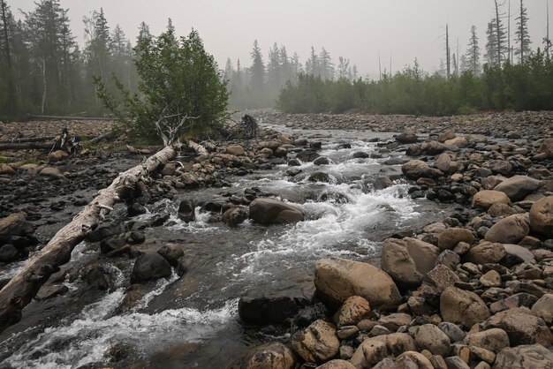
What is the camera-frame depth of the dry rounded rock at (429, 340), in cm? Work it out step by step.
Edges: (408, 331), (450, 345)
Actual size parallel to the image plane ≈ 37.8 cm
Size in pixels = √((450 - 408)² + (345 - 331)²) = 44 px
Focal length ≈ 330 px
Depth = focal length × actual size / size in pixels = 330 × 37.8 / 44 = 283.5 cm
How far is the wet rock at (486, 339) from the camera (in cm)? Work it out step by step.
Edges: (465, 343), (507, 334)
Actual size parallel to the image plane ≈ 35.4 cm
Size in pixels = √((507 - 465)² + (343 - 334)²) = 43 px
Depth = focal length × actual size / size in pixels = 330 × 35.4 / 43 = 271.7 cm
